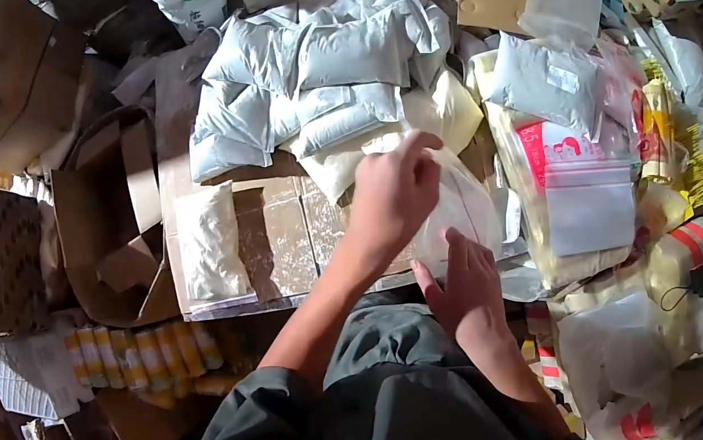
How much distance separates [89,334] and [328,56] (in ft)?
3.950

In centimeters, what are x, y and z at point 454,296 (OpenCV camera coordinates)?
(10.7, 8.2, 34.5)

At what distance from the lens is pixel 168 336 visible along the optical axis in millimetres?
1091

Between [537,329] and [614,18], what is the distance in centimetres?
108.0

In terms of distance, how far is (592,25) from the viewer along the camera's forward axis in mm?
602

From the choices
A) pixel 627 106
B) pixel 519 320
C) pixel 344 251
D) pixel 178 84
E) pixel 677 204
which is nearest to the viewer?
pixel 344 251

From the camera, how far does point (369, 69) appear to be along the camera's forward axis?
68.4 cm

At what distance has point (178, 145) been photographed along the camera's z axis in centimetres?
88.3

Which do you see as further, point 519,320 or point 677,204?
point 519,320

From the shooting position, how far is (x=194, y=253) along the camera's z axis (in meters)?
0.803

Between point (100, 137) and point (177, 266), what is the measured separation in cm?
61.0

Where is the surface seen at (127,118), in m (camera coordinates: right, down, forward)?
(-0.842, -0.361, 1.045)

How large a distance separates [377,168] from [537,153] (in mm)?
524

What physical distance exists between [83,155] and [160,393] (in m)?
0.912

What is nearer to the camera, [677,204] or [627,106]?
[627,106]

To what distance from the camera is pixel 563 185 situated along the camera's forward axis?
624mm

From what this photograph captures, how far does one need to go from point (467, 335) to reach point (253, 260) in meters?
0.634

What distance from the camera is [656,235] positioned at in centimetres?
61.9

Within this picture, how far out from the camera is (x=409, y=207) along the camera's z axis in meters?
0.296

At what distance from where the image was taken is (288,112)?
29.80 inches

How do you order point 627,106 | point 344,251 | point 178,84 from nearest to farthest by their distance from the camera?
point 344,251
point 627,106
point 178,84

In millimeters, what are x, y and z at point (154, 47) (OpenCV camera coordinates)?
(-931, -786, 1264)

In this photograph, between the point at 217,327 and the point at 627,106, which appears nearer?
the point at 627,106
